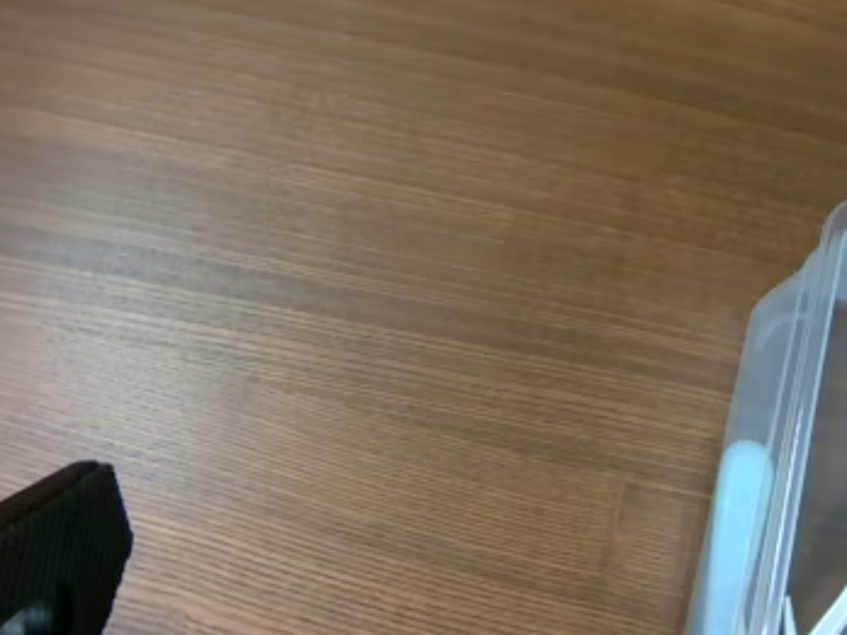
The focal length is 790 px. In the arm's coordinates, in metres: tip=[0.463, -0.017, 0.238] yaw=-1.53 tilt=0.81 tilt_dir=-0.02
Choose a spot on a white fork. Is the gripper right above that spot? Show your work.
White fork: at (840, 611)
Where the gripper would land: (462, 509)
Gap right in the picture ~ 0.158 m
Gap up in the picture ~ -0.039 m
Picture right, in the arm's axes = (cos(yaw), sin(yaw)) = (cos(-1.53), sin(-1.53)) = (0.041, -0.999)
Picture up, in the arm's axes = (-sin(yaw), cos(yaw)) = (0.999, 0.041)
Move = gap right * picture right + gap up * picture up = 0.158 * (0.041, -0.999) + (-0.039) * (0.999, 0.041) = (-0.032, -0.159) m
Goal = tip + move = (0.463, -0.017) + (-0.032, -0.159) = (0.431, -0.176) m
Distance to move = sqrt((-0.032)**2 + (-0.159)**2) = 0.162 m
Lined up (within 0.02 m)? 0.162 >= 0.02, so no
